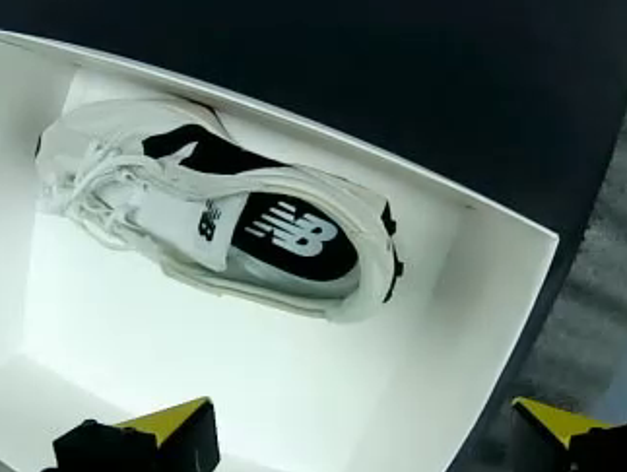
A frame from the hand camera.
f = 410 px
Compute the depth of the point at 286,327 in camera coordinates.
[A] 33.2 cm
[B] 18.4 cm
A
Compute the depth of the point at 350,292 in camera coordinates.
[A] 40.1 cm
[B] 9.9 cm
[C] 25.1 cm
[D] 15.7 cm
C
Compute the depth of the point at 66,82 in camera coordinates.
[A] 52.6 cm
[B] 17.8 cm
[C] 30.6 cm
C
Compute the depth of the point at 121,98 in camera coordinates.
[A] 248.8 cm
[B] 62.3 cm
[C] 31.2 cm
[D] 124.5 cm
C
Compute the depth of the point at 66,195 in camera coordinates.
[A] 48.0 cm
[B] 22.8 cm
B
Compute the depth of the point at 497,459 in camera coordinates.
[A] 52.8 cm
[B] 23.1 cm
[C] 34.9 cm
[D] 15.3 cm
C
